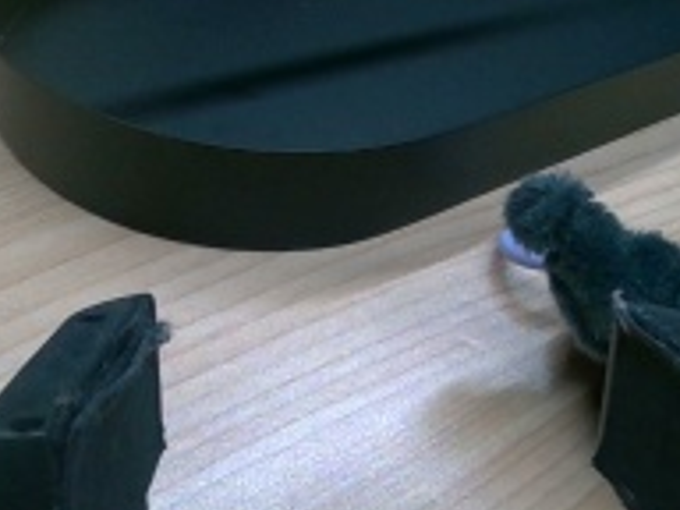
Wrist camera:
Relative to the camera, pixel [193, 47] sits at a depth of 24.4 cm.
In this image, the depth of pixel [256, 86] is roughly 23.4 cm.
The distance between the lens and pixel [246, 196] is 17.7 cm.
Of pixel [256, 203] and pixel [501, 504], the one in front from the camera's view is pixel [501, 504].
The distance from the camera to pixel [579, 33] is 28.9 cm.
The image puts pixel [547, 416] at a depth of 16.6 cm.
